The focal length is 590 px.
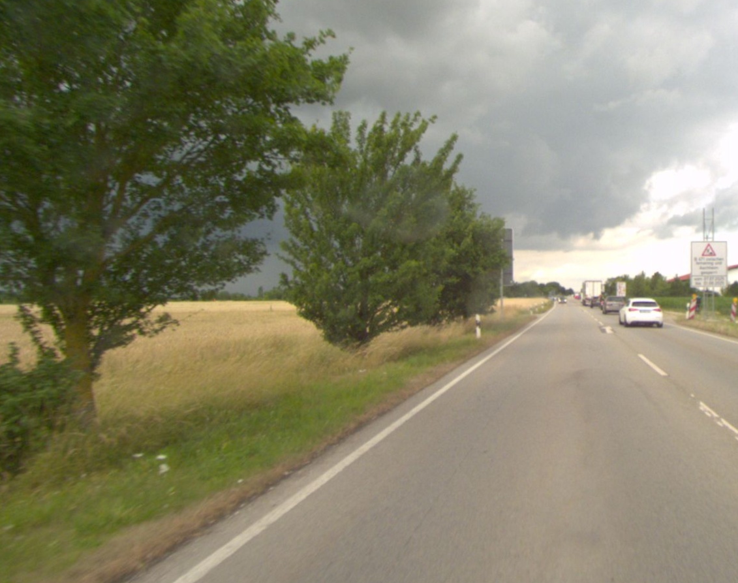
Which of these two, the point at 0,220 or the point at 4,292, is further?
the point at 4,292

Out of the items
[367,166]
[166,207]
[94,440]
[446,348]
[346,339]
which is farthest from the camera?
[446,348]

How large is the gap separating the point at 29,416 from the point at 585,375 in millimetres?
8473

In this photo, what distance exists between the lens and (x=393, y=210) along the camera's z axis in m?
14.6

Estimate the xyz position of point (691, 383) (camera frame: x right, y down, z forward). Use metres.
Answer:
(5.71, 1.68, 9.54)

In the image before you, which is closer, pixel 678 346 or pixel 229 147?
pixel 229 147

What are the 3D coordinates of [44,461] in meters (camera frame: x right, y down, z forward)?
(-2.78, 1.57, 6.69)

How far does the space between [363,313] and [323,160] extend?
901 centimetres

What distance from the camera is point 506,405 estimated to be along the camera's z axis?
8894mm

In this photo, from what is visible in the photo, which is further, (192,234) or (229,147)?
(192,234)

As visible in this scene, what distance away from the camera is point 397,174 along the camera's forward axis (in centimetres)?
1462

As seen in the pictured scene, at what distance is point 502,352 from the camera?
679 inches

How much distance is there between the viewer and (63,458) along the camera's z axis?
264 inches

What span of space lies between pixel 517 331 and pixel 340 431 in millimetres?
19740

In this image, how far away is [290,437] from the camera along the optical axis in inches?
300

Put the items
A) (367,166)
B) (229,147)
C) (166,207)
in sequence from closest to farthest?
1. (229,147)
2. (166,207)
3. (367,166)

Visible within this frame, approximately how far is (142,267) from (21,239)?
50.5 inches

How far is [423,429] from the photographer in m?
7.73

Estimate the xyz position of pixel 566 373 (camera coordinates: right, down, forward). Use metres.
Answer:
(4.05, 1.72, 11.76)

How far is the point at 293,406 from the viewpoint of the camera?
970cm

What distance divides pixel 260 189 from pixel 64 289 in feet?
7.73

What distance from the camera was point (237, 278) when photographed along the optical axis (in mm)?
8221

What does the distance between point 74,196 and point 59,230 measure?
709 mm
